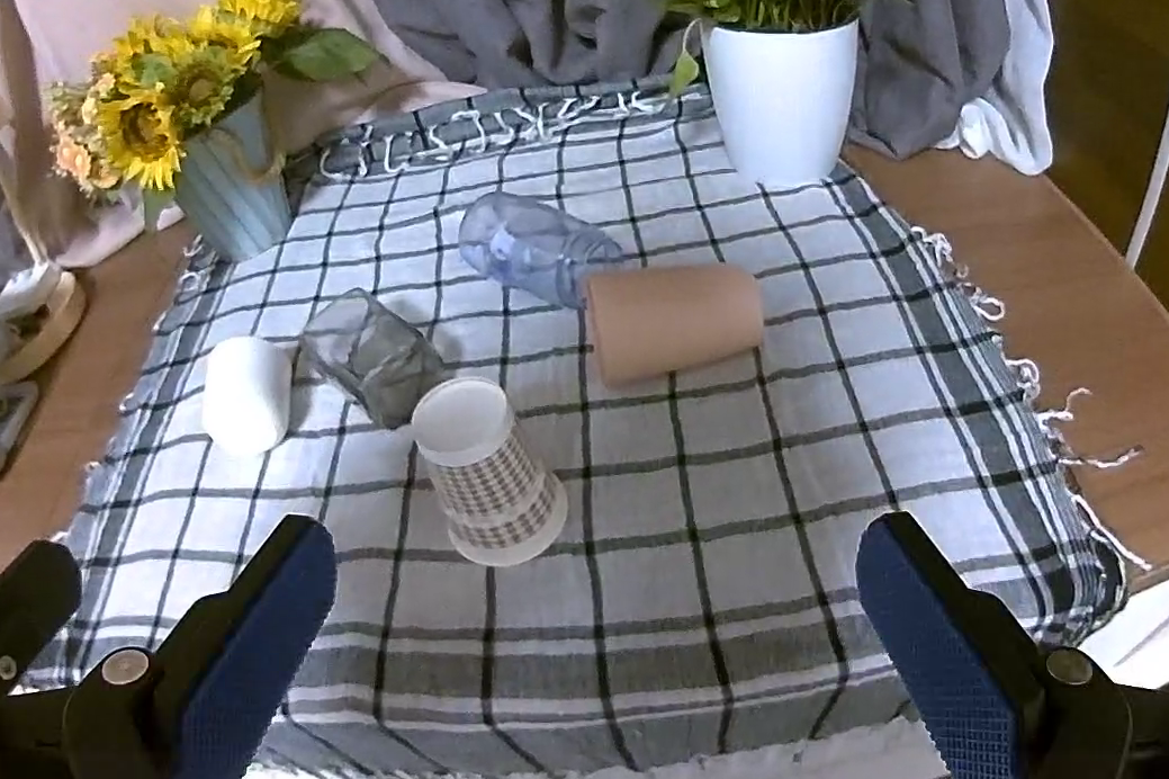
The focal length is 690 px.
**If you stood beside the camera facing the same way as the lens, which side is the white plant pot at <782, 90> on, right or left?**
right

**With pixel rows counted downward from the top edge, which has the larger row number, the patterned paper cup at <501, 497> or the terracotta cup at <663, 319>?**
the patterned paper cup

